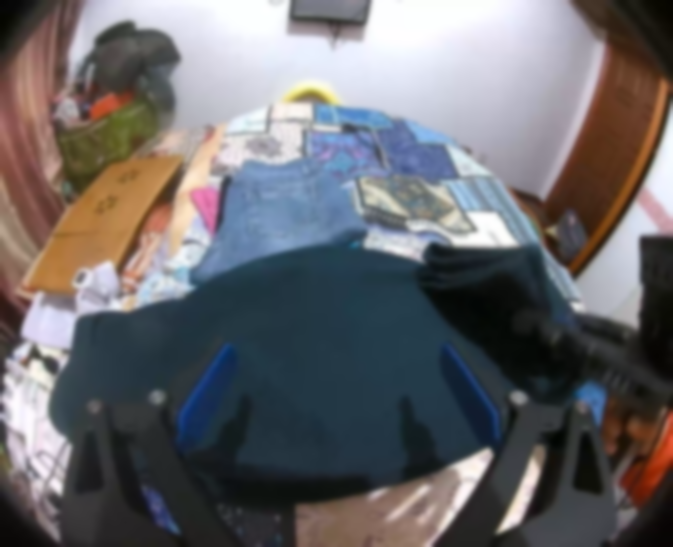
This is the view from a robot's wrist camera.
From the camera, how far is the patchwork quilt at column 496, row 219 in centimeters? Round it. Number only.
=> 48
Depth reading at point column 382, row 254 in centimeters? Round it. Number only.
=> 29
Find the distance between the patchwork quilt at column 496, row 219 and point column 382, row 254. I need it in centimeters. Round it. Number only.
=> 36
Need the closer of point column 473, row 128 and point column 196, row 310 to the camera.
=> point column 196, row 310
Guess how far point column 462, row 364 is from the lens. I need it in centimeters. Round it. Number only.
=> 9
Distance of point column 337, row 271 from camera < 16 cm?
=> No.
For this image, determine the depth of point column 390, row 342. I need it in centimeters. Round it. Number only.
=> 20
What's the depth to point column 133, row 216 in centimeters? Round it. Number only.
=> 43
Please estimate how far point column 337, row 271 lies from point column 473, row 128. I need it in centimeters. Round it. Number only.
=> 178
